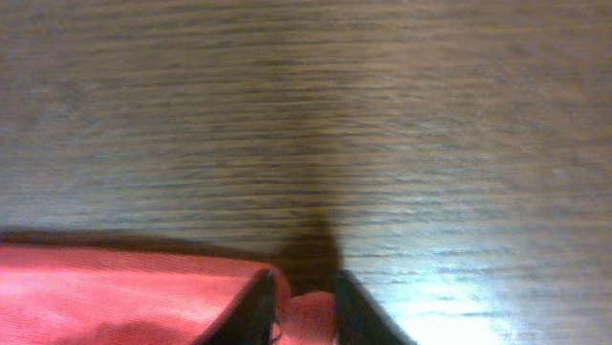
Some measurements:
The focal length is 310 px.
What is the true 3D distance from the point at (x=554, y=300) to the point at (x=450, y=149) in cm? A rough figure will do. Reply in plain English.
Around 6 cm.
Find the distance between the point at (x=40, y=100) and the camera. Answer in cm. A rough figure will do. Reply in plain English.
Depth: 9 cm.
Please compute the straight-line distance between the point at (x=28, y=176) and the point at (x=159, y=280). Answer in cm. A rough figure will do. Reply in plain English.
Estimated: 5 cm.
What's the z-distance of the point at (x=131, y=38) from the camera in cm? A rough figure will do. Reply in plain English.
Approximately 9 cm.
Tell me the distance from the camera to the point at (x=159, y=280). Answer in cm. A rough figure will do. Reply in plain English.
Maybe 9 cm.
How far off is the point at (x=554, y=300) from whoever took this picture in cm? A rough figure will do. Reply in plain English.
Somewhere near 10 cm.
